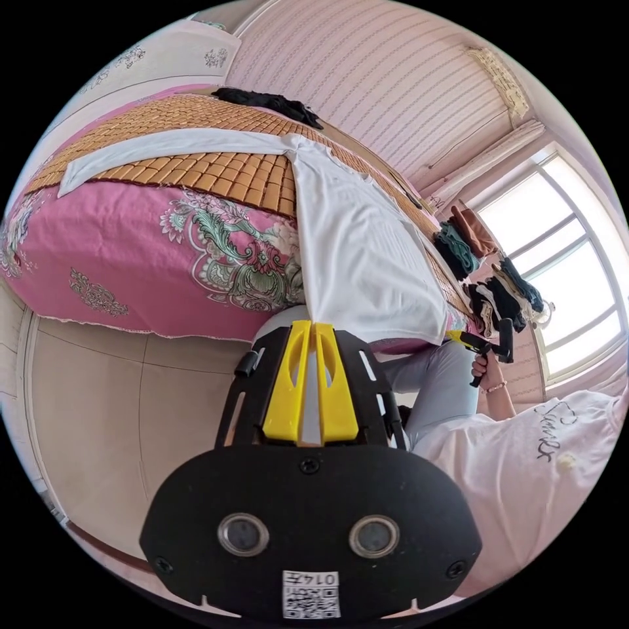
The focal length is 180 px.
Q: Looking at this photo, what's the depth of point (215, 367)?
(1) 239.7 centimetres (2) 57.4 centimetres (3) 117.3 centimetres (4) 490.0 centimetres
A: (2)
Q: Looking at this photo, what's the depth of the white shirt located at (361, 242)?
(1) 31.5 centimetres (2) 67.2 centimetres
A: (1)
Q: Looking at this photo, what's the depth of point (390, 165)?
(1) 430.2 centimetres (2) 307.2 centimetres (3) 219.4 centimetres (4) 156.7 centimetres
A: (4)
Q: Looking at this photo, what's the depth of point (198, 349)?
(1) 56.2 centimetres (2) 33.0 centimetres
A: (1)
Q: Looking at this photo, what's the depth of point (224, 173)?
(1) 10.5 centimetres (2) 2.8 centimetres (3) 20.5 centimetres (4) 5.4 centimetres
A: (3)
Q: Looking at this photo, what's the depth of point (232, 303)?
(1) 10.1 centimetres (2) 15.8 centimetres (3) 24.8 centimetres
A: (3)
